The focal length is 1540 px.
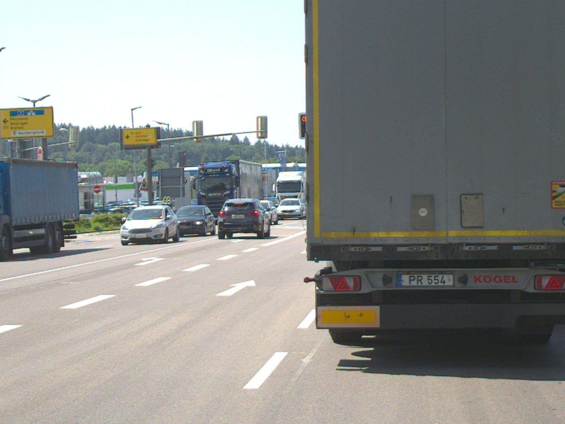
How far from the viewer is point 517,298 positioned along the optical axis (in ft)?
47.3

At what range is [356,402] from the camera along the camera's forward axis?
1198 centimetres

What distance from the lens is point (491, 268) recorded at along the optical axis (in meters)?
17.1

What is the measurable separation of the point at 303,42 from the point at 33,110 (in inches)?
2287

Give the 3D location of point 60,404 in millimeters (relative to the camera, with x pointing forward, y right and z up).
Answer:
(11864, -1717, -1477)

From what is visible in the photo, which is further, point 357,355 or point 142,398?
point 357,355

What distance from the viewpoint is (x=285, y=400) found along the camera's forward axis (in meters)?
12.2

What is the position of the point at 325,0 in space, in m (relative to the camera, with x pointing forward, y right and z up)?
(13.71, 0.38, 1.86)

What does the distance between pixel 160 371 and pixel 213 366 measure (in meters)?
0.61

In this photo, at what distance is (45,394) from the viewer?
12.5 metres

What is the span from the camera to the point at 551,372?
14.0 m

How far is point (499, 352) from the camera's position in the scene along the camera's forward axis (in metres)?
15.9

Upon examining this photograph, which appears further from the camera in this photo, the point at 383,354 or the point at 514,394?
the point at 383,354

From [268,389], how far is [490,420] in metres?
2.44

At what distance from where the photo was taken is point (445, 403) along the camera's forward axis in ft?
38.9

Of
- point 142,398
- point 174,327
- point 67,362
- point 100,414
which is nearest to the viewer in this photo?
point 100,414

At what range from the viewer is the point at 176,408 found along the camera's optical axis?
11602 mm

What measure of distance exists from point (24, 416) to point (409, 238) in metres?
4.05

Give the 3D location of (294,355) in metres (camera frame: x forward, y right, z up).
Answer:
(15.61, 0.12, -1.44)

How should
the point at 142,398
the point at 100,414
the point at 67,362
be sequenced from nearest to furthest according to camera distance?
1. the point at 100,414
2. the point at 142,398
3. the point at 67,362

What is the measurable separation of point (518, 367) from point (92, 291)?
42.7 feet

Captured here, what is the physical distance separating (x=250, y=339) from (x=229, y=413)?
6.00 meters

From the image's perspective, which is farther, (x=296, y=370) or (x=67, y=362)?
(x=67, y=362)
